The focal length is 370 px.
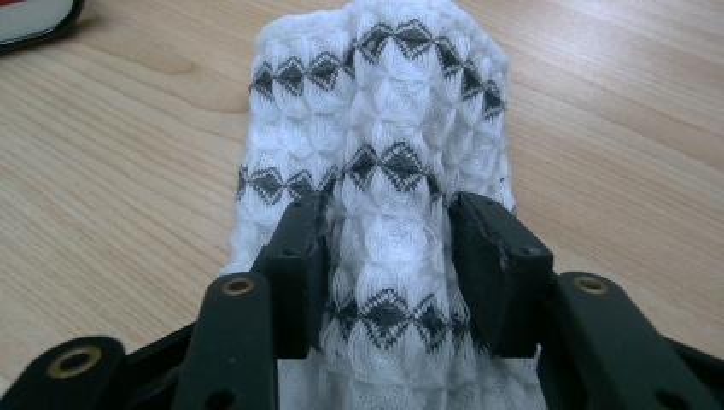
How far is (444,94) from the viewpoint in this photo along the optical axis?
8.8cm

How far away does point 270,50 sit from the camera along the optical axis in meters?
0.102

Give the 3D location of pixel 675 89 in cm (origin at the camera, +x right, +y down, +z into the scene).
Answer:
(11.7, -4.3, 13.7)

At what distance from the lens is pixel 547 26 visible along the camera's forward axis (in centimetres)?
14.9

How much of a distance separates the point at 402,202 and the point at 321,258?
0.068 ft

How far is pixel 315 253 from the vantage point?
73mm

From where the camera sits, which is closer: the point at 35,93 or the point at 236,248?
the point at 236,248

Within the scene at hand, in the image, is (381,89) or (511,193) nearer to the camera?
(381,89)

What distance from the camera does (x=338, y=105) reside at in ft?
0.321

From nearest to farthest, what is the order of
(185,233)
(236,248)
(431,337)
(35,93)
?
(431,337) → (236,248) → (185,233) → (35,93)

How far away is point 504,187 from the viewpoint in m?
0.101

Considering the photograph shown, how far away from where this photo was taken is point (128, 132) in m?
0.131

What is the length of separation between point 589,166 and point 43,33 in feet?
0.683

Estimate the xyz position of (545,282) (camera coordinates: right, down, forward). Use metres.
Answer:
(0.034, 0.015, 0.069)

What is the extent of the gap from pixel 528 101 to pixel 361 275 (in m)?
0.101

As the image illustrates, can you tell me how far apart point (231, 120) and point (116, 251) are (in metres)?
0.057

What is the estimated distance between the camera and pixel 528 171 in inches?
4.93

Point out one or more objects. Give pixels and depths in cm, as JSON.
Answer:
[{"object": "white patterned cloth", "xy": [376, 128], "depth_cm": 8.2}]
